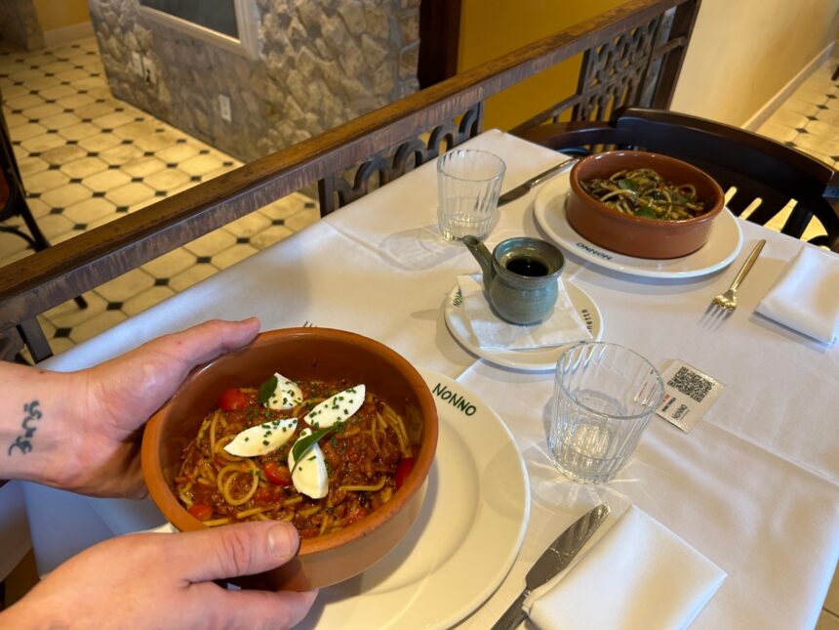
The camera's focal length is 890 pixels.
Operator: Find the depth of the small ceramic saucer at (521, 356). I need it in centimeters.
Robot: 77.8 centimeters
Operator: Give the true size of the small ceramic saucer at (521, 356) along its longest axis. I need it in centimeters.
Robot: 13.3 centimeters
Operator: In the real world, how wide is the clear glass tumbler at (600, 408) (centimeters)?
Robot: 7.7 centimeters
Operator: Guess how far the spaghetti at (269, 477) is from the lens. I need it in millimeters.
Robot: 633 millimeters
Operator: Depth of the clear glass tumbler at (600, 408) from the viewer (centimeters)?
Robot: 74.5 centimeters
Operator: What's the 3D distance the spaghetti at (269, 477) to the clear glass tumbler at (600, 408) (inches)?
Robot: 11.2 inches
